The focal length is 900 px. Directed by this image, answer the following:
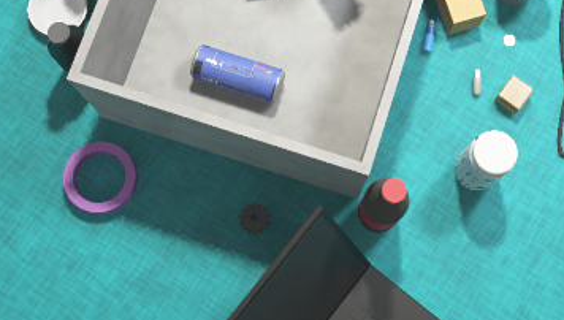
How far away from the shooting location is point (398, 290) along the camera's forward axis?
130.4 cm

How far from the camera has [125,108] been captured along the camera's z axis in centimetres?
122.3

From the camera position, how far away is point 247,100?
136.6cm

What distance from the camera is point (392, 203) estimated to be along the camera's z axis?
3.666 ft

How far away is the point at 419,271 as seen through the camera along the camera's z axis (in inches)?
51.96
